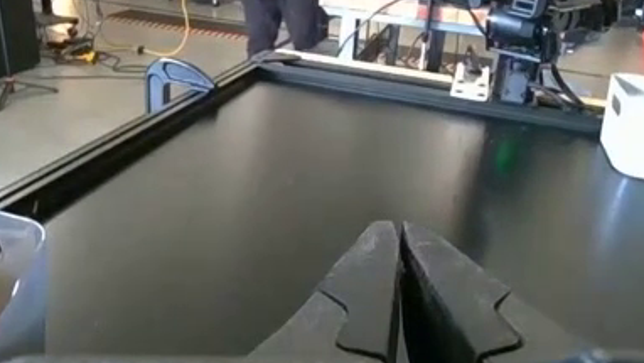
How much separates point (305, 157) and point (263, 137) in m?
0.067

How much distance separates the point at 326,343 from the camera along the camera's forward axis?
0.202 feet

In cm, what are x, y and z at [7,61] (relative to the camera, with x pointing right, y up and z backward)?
(-185.5, 71.0, -328.4)

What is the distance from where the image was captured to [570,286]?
0.382m

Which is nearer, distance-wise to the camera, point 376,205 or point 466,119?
point 376,205

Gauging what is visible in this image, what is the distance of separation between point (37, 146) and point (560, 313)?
253.7 centimetres

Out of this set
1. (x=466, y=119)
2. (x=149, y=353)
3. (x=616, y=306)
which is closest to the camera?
(x=149, y=353)

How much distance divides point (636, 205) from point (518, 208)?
0.409ft

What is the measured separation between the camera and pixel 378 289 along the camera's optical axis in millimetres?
75

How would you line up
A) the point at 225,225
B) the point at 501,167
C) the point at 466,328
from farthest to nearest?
the point at 501,167, the point at 225,225, the point at 466,328

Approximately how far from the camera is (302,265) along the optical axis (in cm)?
38.4

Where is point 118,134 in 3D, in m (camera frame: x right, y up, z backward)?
(-0.194, 0.046, -0.533)

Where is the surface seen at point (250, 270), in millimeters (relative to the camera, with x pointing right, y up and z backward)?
(-48, -60, -376)

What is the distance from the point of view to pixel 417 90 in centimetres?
73.5

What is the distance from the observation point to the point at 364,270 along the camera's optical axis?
0.081 meters

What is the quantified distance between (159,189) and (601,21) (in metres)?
0.687

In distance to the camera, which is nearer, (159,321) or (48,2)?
(159,321)

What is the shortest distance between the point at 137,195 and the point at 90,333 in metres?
0.164

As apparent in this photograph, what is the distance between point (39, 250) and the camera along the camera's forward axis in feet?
0.833

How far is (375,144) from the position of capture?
1.939ft

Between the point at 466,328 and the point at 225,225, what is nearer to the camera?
the point at 466,328

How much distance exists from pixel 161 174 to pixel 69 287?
0.165m

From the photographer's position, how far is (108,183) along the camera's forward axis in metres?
0.474
